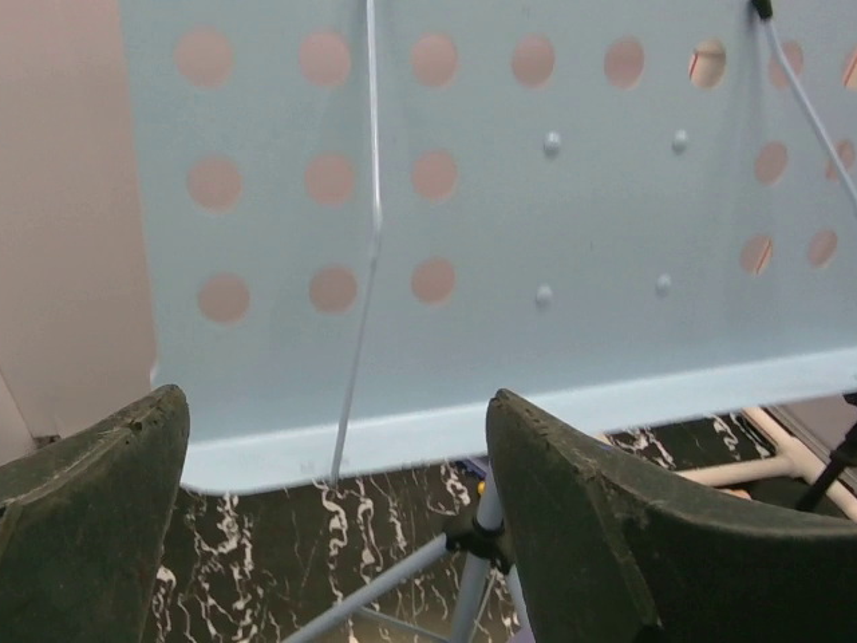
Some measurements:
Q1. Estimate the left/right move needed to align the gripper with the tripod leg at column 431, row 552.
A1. right by 7.2 cm

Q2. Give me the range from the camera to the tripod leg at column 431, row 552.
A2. approx. 46.1 cm

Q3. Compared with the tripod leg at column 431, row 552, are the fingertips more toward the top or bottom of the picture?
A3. top

